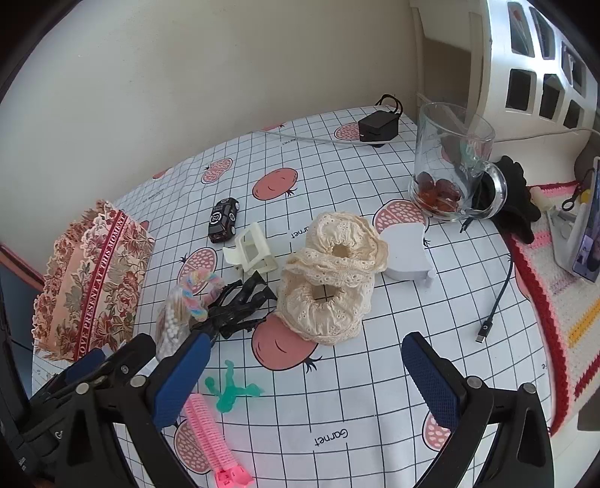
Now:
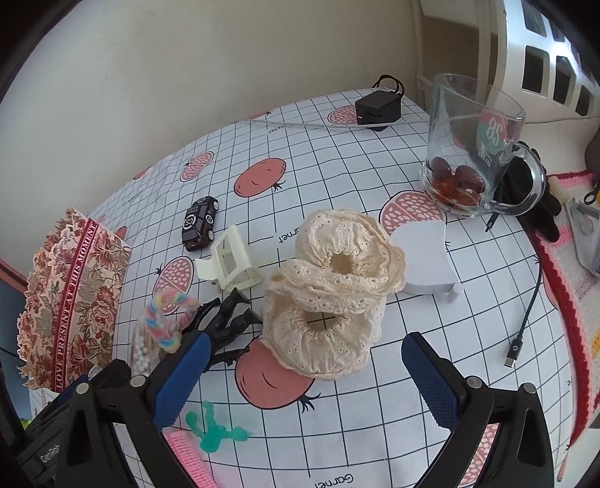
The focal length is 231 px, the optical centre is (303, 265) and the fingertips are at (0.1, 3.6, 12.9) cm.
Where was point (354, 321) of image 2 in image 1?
[349, 295]
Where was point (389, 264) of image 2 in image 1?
[377, 253]
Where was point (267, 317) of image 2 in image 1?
[281, 294]
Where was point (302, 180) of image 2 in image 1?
[311, 188]
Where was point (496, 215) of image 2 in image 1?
[471, 220]
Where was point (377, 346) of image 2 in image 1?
[367, 319]
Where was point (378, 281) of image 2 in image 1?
[367, 263]
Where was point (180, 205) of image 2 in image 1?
[203, 204]
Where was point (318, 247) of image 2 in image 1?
[323, 239]
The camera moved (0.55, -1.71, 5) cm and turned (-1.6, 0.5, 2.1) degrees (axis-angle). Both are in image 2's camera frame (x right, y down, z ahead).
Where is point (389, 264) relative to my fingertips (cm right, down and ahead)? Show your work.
Match in image 1: (377, 253)
Lens distortion: small
Without the rotation = (377, 253) rotated by (1.6, -0.5, -2.1) degrees = (374, 244)
Disparity in y = 244 - 264 = -20 px
Pixels from centre = 244 - 265 = -21 px
Depth = (focal length × move down - pixels from centre × move ahead) / disparity = (231 × (-1.71) - (-21) × 5) / (-20) = (-395.01 - (-105)) / (-20) = -290.01 / (-20) = 14.5 cm
Right of the camera ≈ 5.6 cm
Down from the camera ≈ -0.1 cm
Offset = (right, down, depth) - fingertips = (5.6, -0.1, 14.5) - (0.1, 3.6, 12.9) = (5.5, -3.7, 1.6) cm
Would the fingertips close on that exact spot? no
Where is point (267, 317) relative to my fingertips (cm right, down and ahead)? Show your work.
Match in image 1: (281, 294)
Lens distortion: small
Without the rotation = (281, 294) rotated by (1.6, -0.5, -2.1) degrees = (280, 288)
Disparity in y = 288 - 317 = -29 px
Pixels from centre = 288 - 265 = 23 px
Depth = (focal length × move down - pixels from centre × move ahead) / disparity = (231 × (-1.71) - 23 × 5) / (-29) = (-395.01 - 115) / (-29) = -510.01 / (-29) = 17.6 cm
Right of the camera = (x - centre x) × depth / focal length = (267 - 303) × 17.6 / 231 = -2.7 cm
Down from the camera = (y - centre y) × depth / focal length = (317 - 265) × 17.6 / 231 = 4.0 cm
Offset = (right, down, depth) - fingertips = (-2.7, 4.0, 17.6) - (0.1, 3.6, 12.9) = (-2.8, 0.4, 4.7) cm
Would the fingertips close on that exact spot? no
